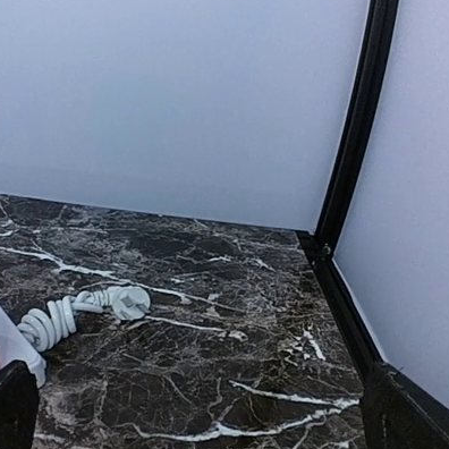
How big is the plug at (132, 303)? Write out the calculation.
True span ≈ 3.4 cm
Opposite edges: (111, 303), (150, 303)
Span in pixels = 150 - 111 = 39 px
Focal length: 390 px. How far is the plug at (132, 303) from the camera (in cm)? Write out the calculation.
Depth = focal length · true span / span in pixels = 390 · 3.4 / 39 = 34.0 cm
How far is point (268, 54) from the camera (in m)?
0.479
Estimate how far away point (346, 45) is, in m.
0.475
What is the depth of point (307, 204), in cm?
56.3
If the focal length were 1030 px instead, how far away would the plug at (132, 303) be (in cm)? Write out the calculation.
Depth = focal length · true span / span in pixels = 1030 · 3.4 / 39 = 89.8 cm
